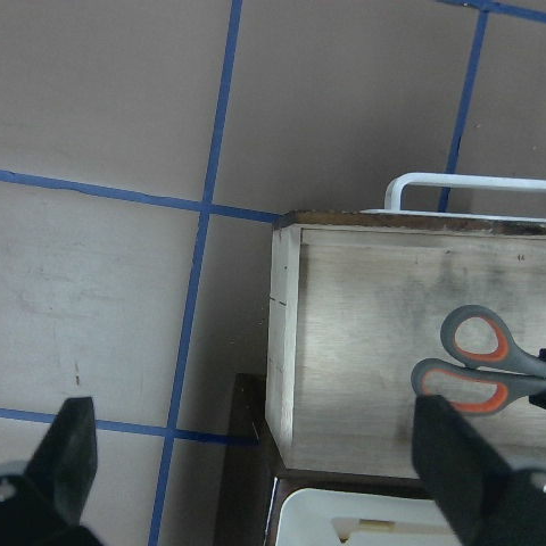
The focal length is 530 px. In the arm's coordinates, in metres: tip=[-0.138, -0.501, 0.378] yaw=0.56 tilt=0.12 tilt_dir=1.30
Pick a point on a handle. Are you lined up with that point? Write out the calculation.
Handle: at (511, 387)
Going straight down, the gripper lands at: (203, 263)
Error right in the image ≈ 0.211 m
Error up in the image ≈ -0.074 m
Image right, in the arm's axes = (cos(yaw), sin(yaw)) = (cos(0.56), sin(0.56)) = (0.847, 0.531)
Image up, in the arm's axes = (-sin(yaw), cos(yaw)) = (-0.531, 0.847)
Move = error right * image right + error up * image up = 0.211 * (0.847, 0.531) + (-0.074) * (-0.531, 0.847) = (0.218, 0.049) m
New position = tip + move = (-0.138, -0.501) + (0.218, 0.049) = (0.080, -0.452) m
Length of the move = sqrt(0.218^2 + 0.049^2) = 0.223 m
Lined up (within 0.02 m)? 0.223 >= 0.02, so no
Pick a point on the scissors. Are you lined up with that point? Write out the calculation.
Scissors: at (534, 375)
Going straight down, the gripper lands at: (203, 263)
Error right in the image ≈ 0.219 m
Error up in the image ≈ -0.063 m
Image right, in the arm's axes = (cos(yaw), sin(yaw)) = (cos(0.56), sin(0.56)) = (0.847, 0.531)
Image up, in the arm's axes = (-sin(yaw), cos(yaw)) = (-0.531, 0.847)
Move = error right * image right + error up * image up = 0.219 * (0.847, 0.531) + (-0.063) * (-0.531, 0.847) = (0.219, 0.063) m
New position = tip + move = (-0.138, -0.501) + (0.219, 0.063) = (0.081, -0.438) m
Length of the move = sqrt(0.219^2 + 0.063^2) = 0.228 m
Lined up (within 0.02 m)? 0.228 >= 0.02, so no
